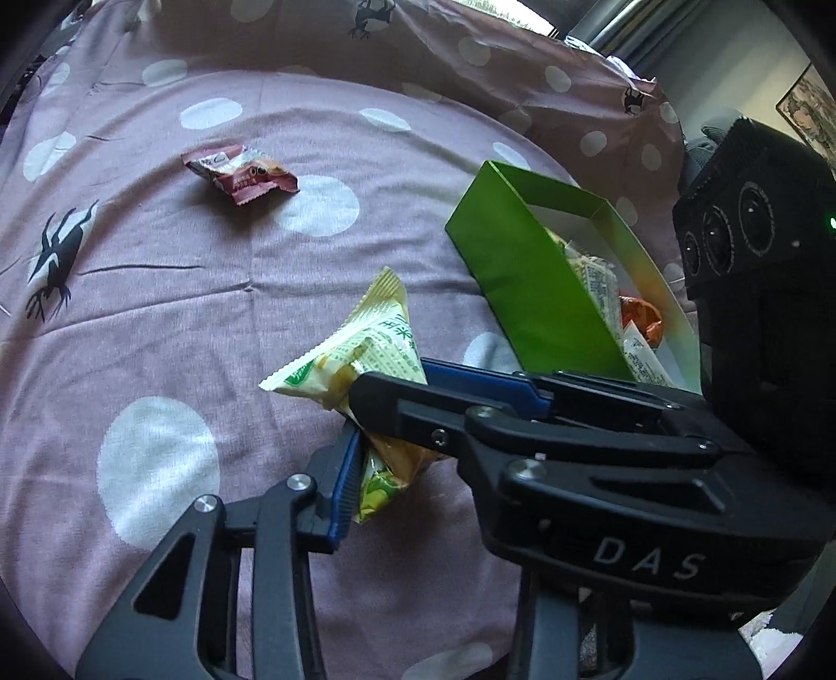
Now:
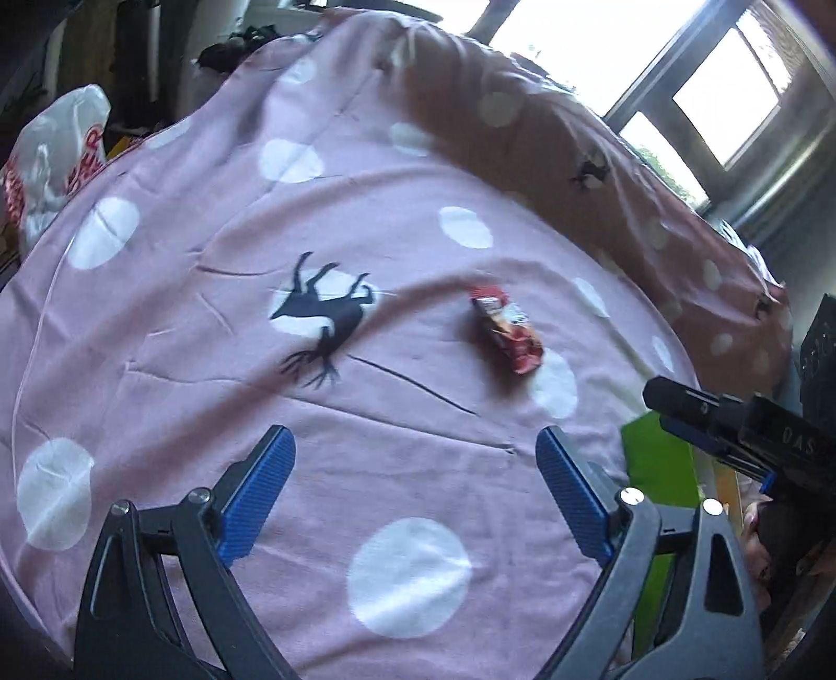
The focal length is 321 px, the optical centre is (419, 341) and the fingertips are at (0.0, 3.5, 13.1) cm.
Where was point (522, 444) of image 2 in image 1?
[266, 277]
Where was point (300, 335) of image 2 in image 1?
[36, 279]
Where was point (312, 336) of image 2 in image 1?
[43, 274]
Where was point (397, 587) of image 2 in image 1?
[140, 486]
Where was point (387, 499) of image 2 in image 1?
[113, 389]
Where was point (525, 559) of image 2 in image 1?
[298, 416]
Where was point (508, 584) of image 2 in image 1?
[280, 456]
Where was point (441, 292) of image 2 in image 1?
[167, 175]
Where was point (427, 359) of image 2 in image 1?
[149, 240]
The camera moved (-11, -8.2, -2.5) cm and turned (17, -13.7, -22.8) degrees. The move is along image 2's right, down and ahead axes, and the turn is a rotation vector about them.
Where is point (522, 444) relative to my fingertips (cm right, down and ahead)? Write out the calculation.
Match in image 1: (266, 277)
Lens distortion: too large to triangulate
Depth by eye ≈ 21.7 cm
Right of the camera ≈ 7.5 cm
Down from the camera ≈ 7.5 cm
Offset = (right, down, depth) - fingertips = (7.5, 7.5, 21.7) - (0.0, 3.5, 13.1) = (7.5, 4.0, 8.6) cm
Is that point where the fingertips would close? no
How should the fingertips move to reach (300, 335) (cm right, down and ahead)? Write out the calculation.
Match in image 1: (36, 279)
Lens distortion: too large to triangulate
Depth by eye ≈ 17.2 cm
Right of the camera ≈ -6.7 cm
Down from the camera ≈ -0.4 cm
Offset = (right, down, depth) - fingertips = (-6.7, -0.4, 17.2) - (0.0, 3.5, 13.1) = (-6.7, -3.9, 4.1) cm
Is that point where the fingertips would close? no
